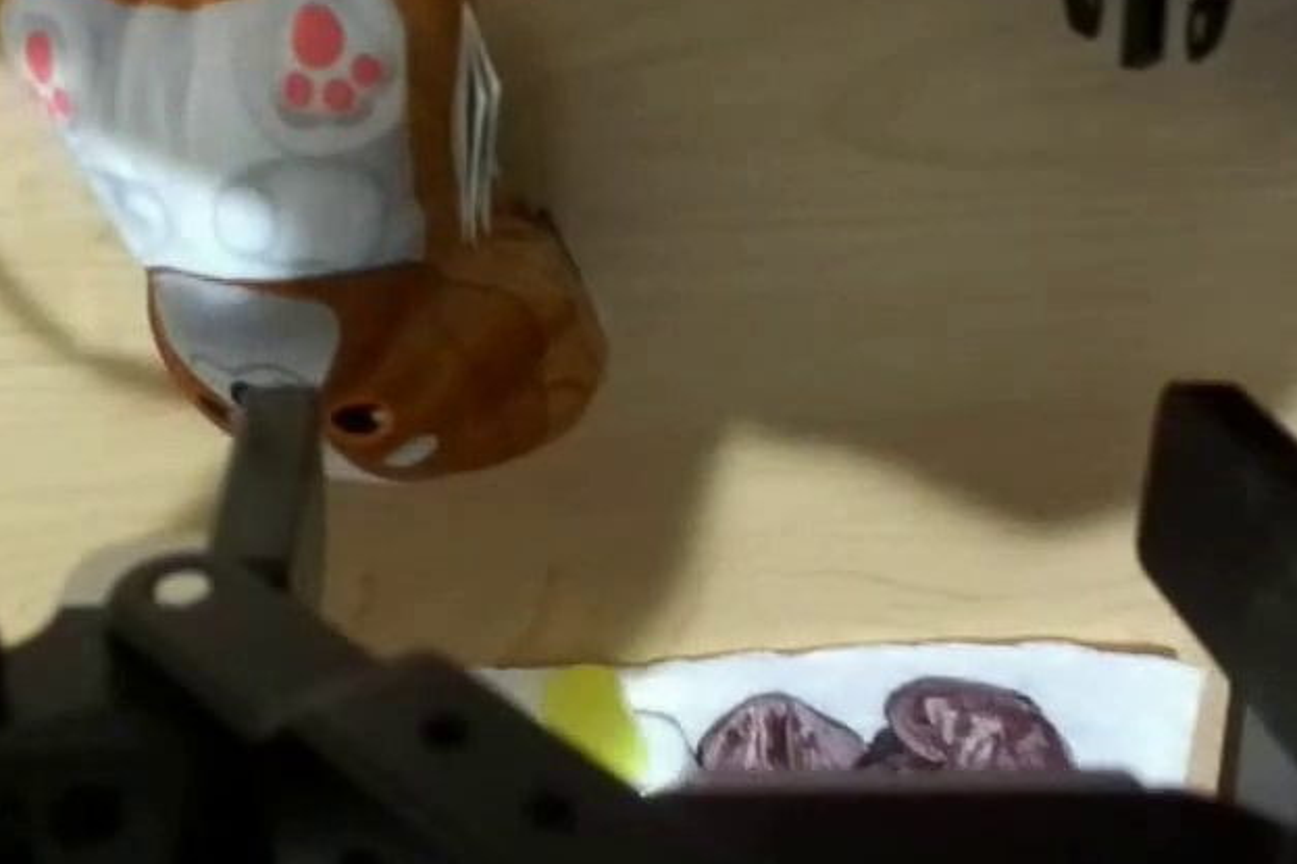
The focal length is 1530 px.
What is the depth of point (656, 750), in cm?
41.3
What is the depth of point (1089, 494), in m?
0.366
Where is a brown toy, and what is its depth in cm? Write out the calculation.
Position in the image: (344, 205)
Opposite edges: (127, 252), (503, 115)
Span in pixels = √((503 − 127)² + (252 − 115)²) = 400 px
True span ≈ 7.4 cm
Distance from the camera = focal length × true span / span in pixels = 1530 × 7.4 / 400 = 28.3 cm
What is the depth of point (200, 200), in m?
0.265
